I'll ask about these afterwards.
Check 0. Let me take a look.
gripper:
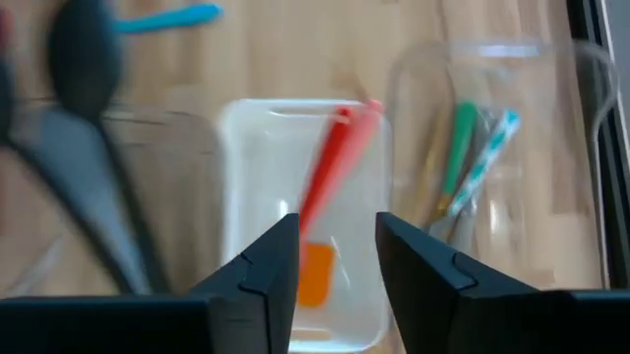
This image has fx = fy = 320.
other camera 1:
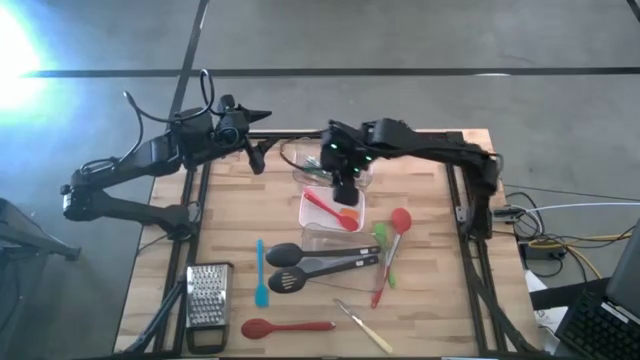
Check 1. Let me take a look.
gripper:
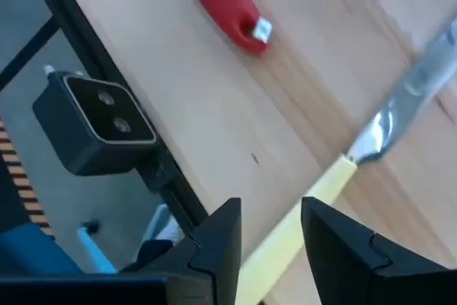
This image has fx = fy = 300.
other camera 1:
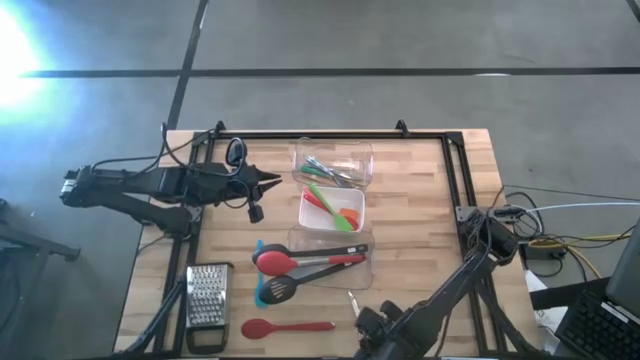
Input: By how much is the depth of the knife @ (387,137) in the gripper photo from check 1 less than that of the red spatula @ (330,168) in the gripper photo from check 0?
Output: 126 mm
